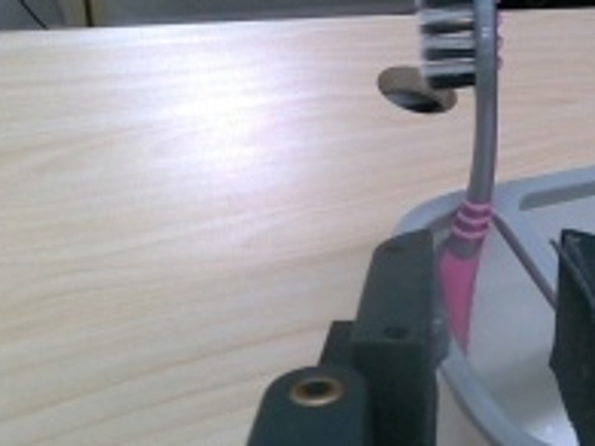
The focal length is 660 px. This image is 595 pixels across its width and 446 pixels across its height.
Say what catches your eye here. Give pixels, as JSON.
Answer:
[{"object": "toothbrush", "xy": [474, 166]}]

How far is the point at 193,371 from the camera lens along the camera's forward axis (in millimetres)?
250

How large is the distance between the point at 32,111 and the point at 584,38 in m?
0.38

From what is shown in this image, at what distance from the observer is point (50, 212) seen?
0.30 meters

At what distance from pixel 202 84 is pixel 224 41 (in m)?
0.05

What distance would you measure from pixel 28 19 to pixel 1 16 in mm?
49

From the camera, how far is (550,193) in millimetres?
170

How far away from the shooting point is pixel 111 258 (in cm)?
28.4

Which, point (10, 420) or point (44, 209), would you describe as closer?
point (10, 420)

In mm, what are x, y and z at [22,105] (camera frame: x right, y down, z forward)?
(-126, -55, 344)

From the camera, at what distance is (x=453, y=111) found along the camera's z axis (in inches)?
15.25

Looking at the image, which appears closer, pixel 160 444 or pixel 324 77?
pixel 160 444

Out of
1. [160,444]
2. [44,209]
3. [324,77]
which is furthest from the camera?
[324,77]

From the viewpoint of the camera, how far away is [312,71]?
1.302 feet

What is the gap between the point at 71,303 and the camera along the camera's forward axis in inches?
10.51

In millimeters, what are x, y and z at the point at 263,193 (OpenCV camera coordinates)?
(-14, -13, 320)

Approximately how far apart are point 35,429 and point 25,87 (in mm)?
187

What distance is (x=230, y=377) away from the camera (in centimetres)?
25.0
